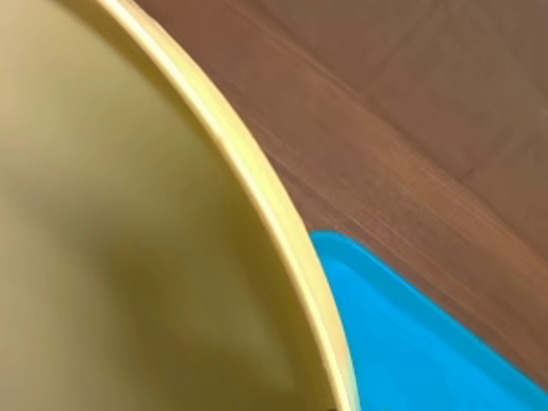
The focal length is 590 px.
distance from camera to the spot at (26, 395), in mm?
The depth is 129mm.

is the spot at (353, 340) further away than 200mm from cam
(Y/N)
Y

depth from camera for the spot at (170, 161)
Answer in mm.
Around 105mm.

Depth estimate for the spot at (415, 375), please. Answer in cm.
44.2cm from the camera.

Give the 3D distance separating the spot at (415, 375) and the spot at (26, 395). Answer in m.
Close to 0.364m.

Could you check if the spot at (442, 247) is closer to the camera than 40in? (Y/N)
Y

